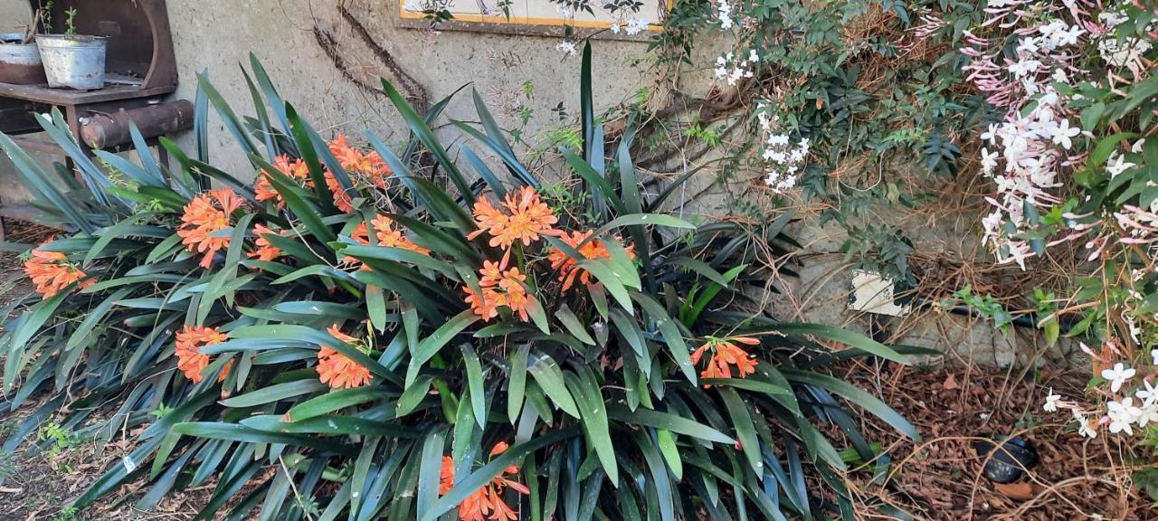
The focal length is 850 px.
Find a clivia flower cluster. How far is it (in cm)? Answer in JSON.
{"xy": [53, 272], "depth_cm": 191.7}
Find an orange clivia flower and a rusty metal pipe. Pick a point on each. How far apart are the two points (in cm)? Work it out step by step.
Orange clivia flower: pixel (514, 219), depth ≈ 148.9 cm
Rusty metal pipe: pixel (139, 117), depth ≈ 260.6 cm
Offset across the image ≈ 128.8 cm
Depth offset = 260.6 − 148.9 = 111.7 cm
Distance = √(offset across the image² + depth offset²) = √(128.8² + 111.7²) = 170.5 cm
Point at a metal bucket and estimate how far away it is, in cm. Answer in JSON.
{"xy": [73, 61], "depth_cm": 253.6}
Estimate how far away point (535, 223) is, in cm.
149.9
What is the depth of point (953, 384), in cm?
190.4
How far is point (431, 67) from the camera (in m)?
2.367
